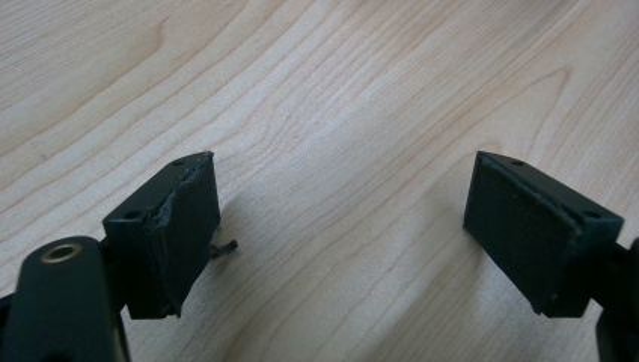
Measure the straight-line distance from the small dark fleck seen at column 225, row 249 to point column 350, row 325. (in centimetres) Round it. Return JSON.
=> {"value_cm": 4}
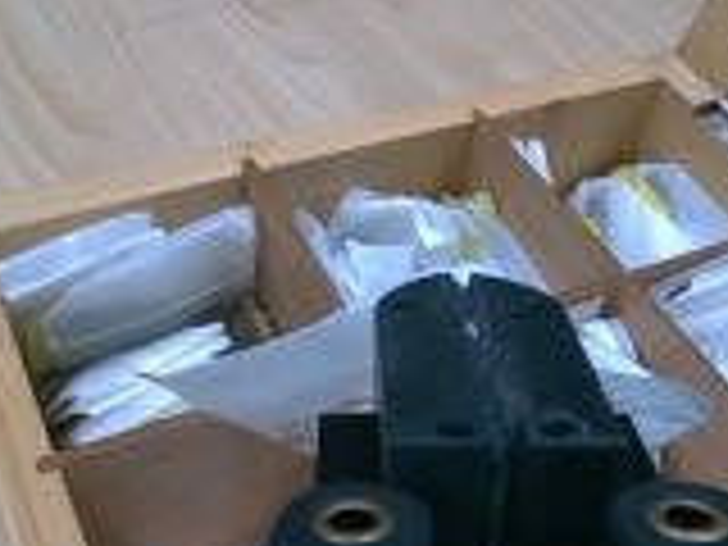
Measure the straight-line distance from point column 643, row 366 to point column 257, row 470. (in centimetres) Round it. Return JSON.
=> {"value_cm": 10}
